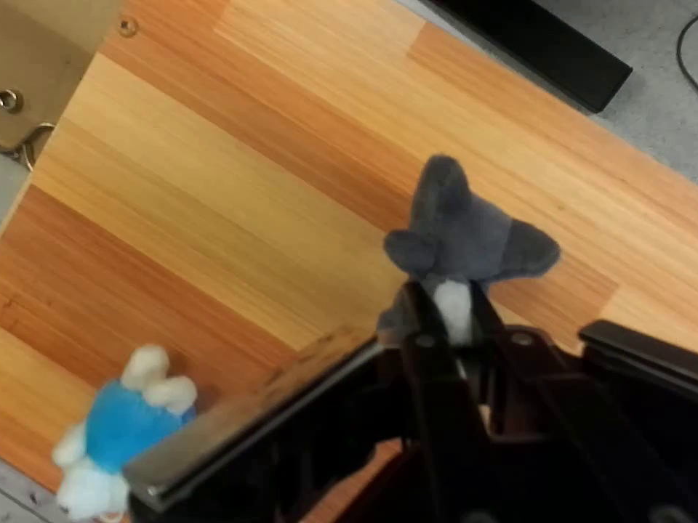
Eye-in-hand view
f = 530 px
how far away is the surface at (198, 110) from the camera in this shot
Tell me briefly.
About 0.221 m.
The surface at (440, 139) or the grey plush toy near (475, 237), which one's closer? Tell me briefly.
The grey plush toy near (475, 237), I think.
From where this photo was taken, how far away is the surface at (512, 243)? Tell me briefly.
About 0.175 m from the camera.
camera to the surface at (532, 343) distance pls
Tell me briefly.
Estimated at 0.126 m.
does the surface at (442, 100) exceed 0.14 m in distance from the camera
True or false?
True
How far back from the lens is the surface at (134, 159)? Tell me briefly.
0.225 m.
Let me know the depth of the surface at (243, 360). Tell me briefly.
0.227 m from the camera.
